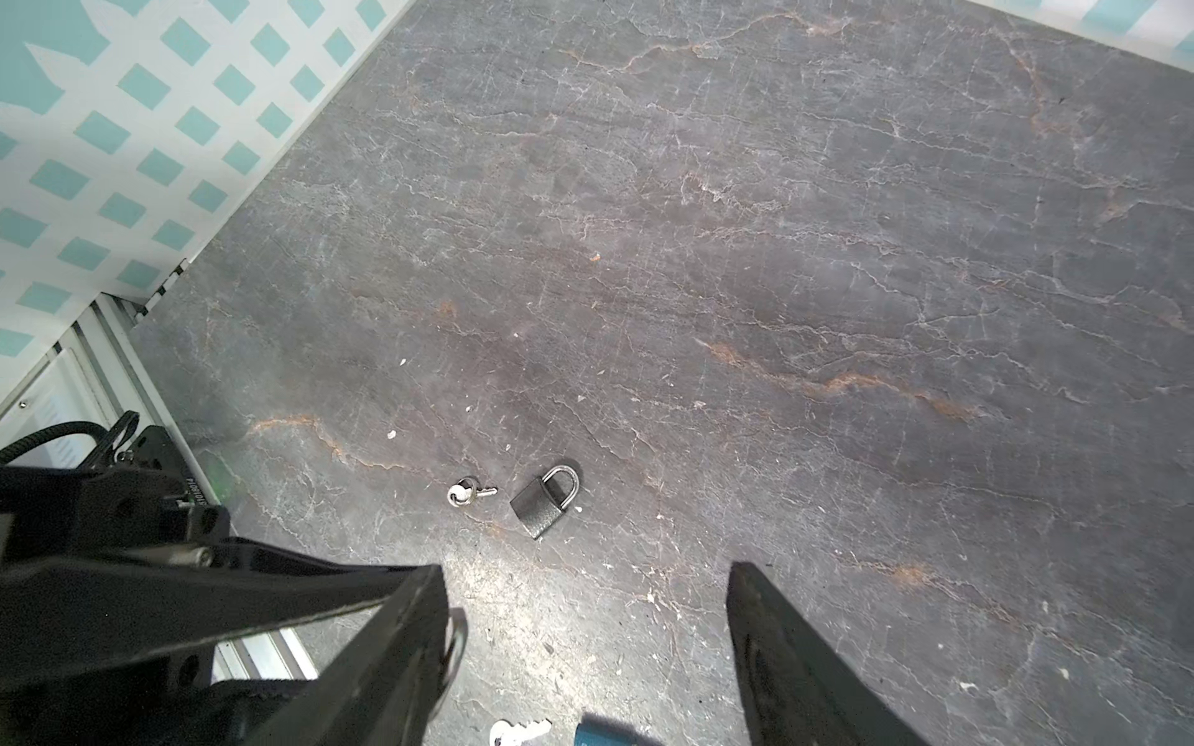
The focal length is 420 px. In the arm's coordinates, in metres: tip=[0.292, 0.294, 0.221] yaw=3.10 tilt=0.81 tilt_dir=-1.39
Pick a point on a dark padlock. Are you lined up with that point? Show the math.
Dark padlock: at (543, 504)
Spot straight below the gripper: (650, 534)
Error right in the picture ≈ -0.074 m
Error up in the picture ≈ 0.019 m
Picture right, in the arm's axes = (cos(yaw), sin(yaw)) = (cos(3.10), sin(3.10)) = (-0.999, 0.042)
Picture up, in the arm's axes = (-sin(yaw), cos(yaw)) = (-0.042, -0.999)
Move = error right · picture right + error up · picture up = -0.074 · (-0.999, 0.042) + 0.019 · (-0.042, -0.999) = (0.073, -0.022) m
Goal = tip + move = (0.292, 0.294) + (0.073, -0.022) = (0.365, 0.272) m
Distance to move = √(0.073² + (-0.022)²) = 0.076 m
Lined up (within 0.02 m)? 0.076 ≥ 0.02, so no
